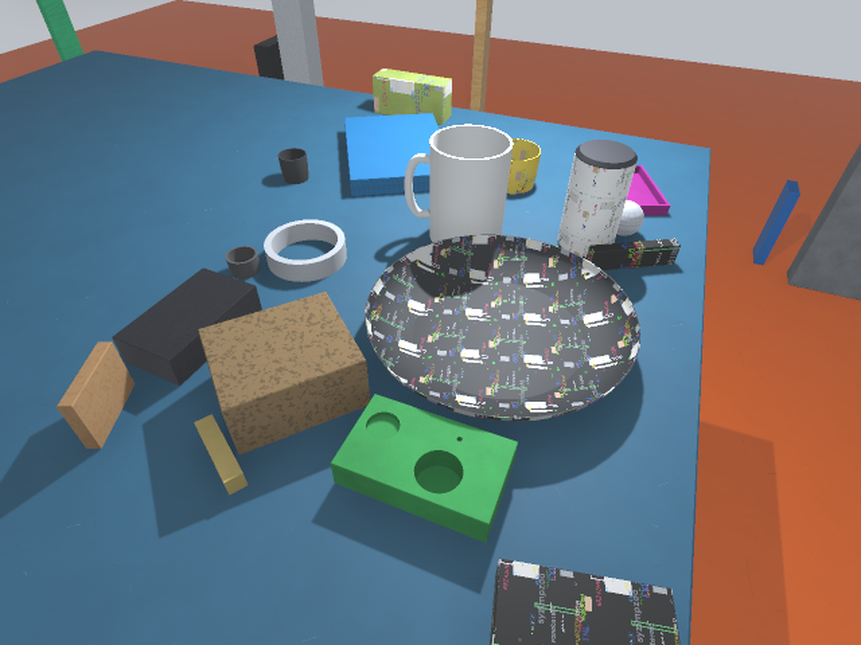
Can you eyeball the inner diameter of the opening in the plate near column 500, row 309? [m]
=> 0.258m
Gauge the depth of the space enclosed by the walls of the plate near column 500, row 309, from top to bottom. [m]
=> 0.032m
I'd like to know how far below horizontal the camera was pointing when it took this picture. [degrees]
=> 43°
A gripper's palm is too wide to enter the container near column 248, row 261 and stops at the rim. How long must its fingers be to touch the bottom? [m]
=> 0.017m
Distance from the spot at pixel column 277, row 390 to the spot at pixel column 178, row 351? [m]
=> 0.126m
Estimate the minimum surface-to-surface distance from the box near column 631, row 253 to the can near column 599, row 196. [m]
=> 0.006m
